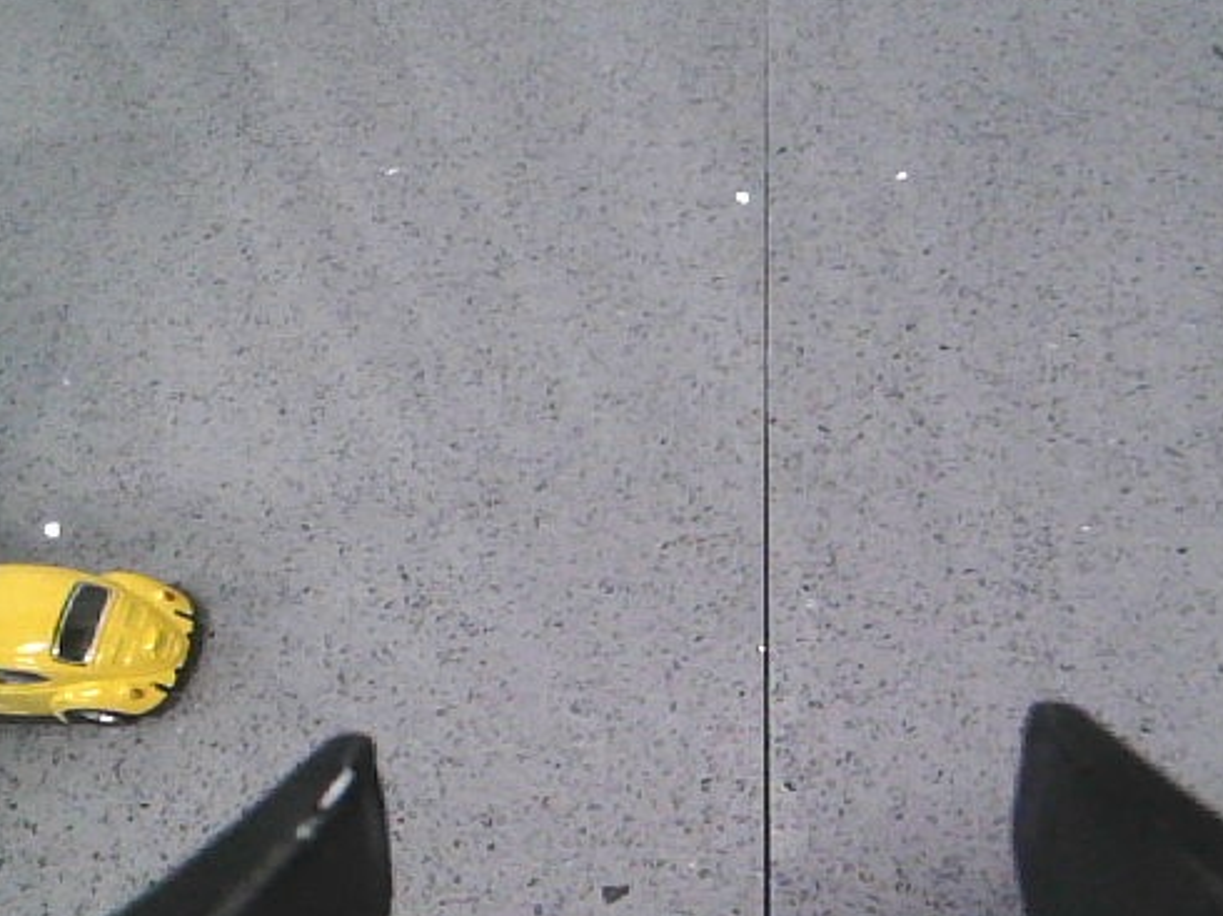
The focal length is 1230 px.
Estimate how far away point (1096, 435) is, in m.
0.38
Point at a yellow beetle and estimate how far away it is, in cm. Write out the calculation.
Position in the image: (6, 640)
Edge pixels: (46, 567), (46, 715)
Size in pixels = 715 - 567 = 148 px
Actual size ~ 4.5 cm
Distance = focal length * actual size / size in pixels = 1230 * 4.5 / 148 = 37.4 cm
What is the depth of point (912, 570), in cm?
36.9
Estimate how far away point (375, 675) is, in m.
0.39
